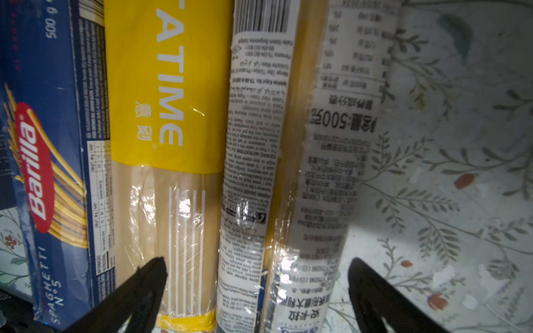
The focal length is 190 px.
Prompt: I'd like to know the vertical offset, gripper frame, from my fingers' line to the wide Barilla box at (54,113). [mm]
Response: 61 mm up

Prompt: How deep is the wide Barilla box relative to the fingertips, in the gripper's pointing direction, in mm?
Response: Around 56 mm

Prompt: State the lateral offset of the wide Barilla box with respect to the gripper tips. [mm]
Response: 124 mm left

